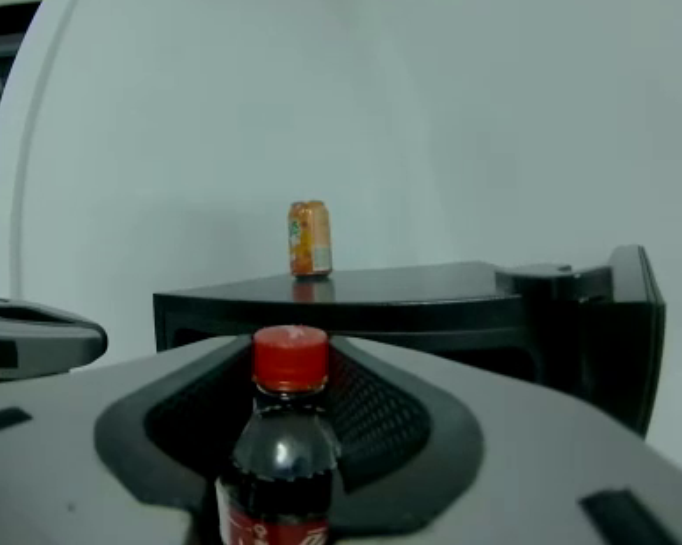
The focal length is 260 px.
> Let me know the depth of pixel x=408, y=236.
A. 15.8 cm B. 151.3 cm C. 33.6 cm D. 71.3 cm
D.
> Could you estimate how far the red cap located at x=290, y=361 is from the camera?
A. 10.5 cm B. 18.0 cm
A.
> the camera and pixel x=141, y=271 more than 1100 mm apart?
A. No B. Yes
A.
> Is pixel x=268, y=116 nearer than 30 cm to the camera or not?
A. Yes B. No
B.
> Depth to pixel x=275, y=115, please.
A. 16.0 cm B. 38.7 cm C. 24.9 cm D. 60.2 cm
D.
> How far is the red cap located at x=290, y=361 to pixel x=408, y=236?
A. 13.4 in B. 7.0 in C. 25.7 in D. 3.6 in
C.
